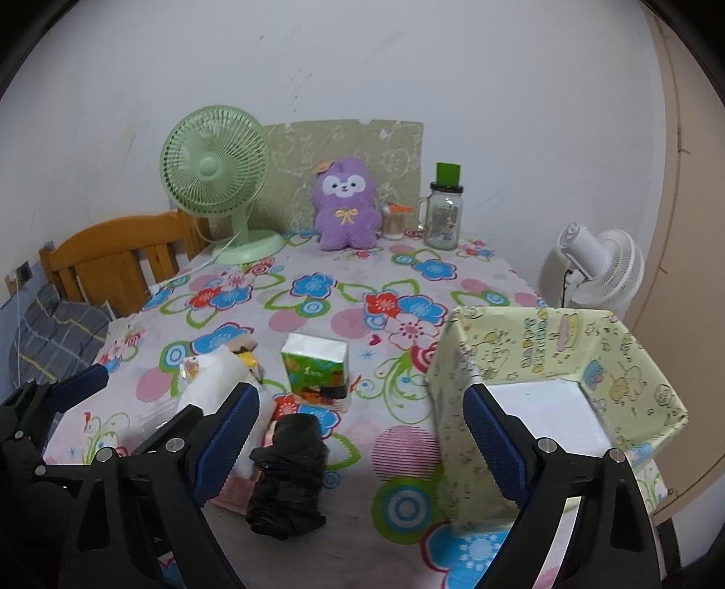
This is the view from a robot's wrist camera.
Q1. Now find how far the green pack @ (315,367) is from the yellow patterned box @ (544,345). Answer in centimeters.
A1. 21.2 centimeters

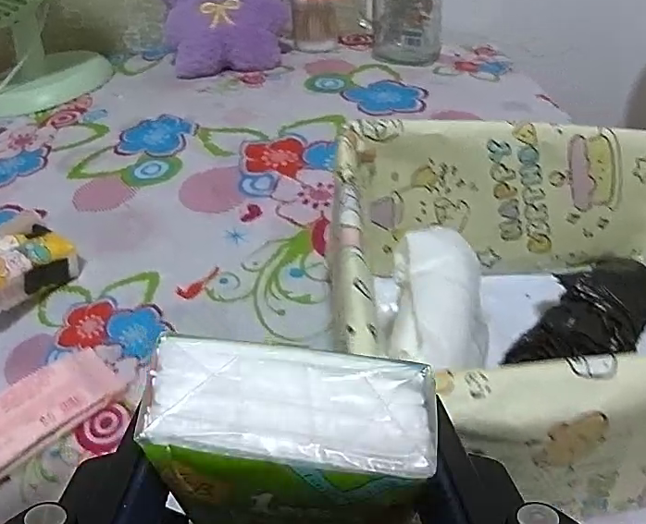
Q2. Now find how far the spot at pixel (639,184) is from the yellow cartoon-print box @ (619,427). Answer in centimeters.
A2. 17.7 centimeters

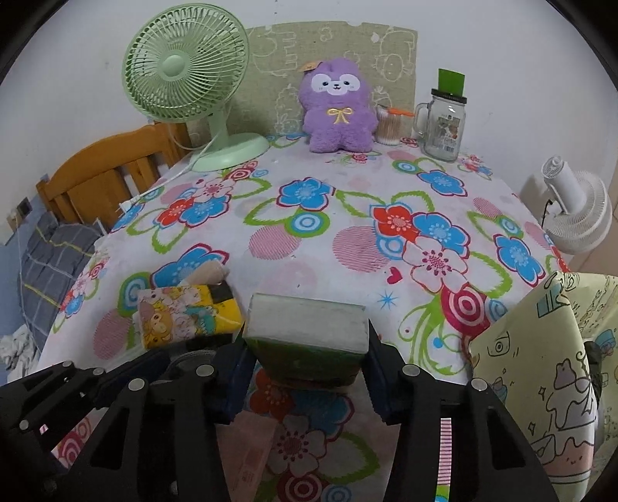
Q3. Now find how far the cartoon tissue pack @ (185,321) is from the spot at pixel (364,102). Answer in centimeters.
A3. 45.1 centimeters

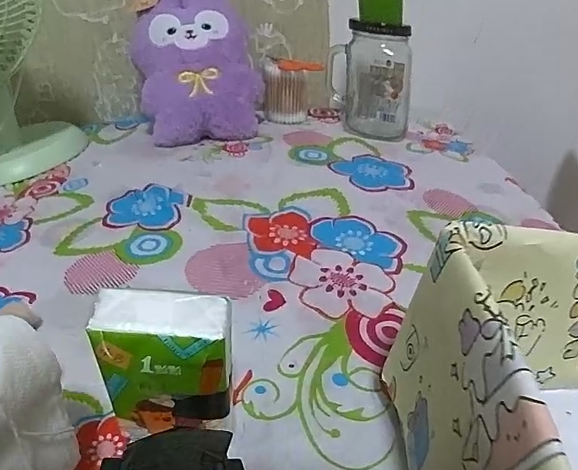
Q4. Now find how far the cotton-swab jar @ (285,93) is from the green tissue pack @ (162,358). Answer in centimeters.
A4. 48.0 centimeters

